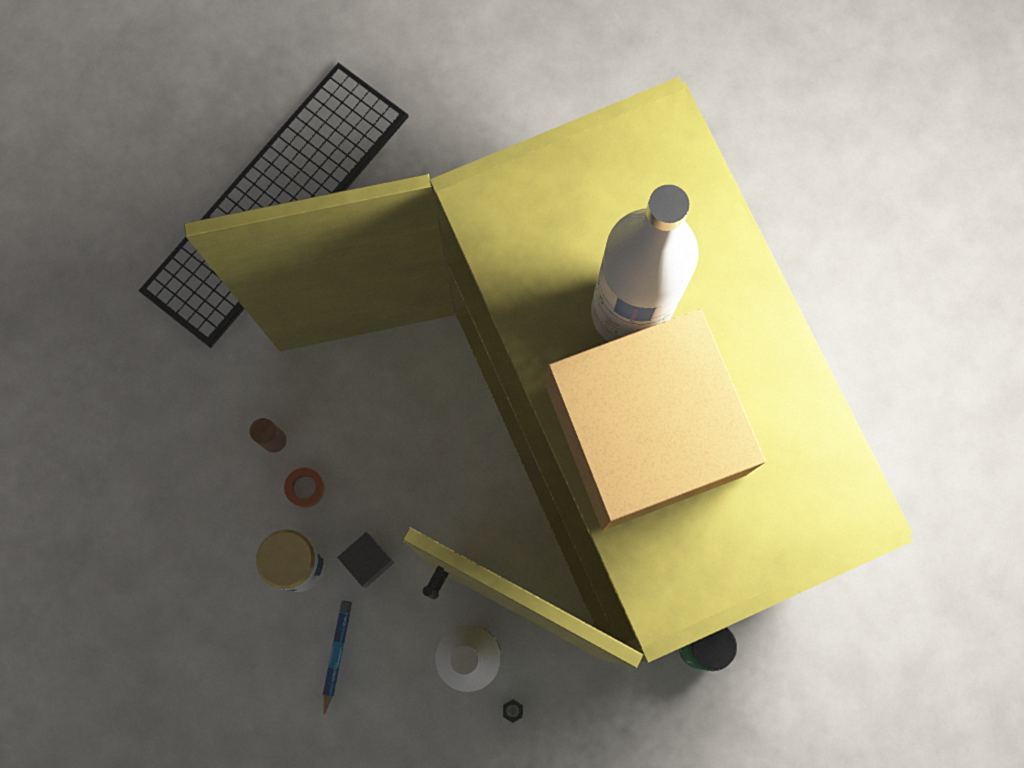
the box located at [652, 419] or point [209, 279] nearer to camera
The box located at [652, 419]
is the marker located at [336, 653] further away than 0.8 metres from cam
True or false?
True
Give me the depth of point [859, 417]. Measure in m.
1.68 metres
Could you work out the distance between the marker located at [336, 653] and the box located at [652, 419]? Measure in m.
0.71 metres
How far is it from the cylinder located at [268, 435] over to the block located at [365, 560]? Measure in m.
0.20 metres
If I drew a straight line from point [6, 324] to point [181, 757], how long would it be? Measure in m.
0.64 metres
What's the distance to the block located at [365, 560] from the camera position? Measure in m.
1.59 metres
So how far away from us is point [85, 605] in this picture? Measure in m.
1.63 metres
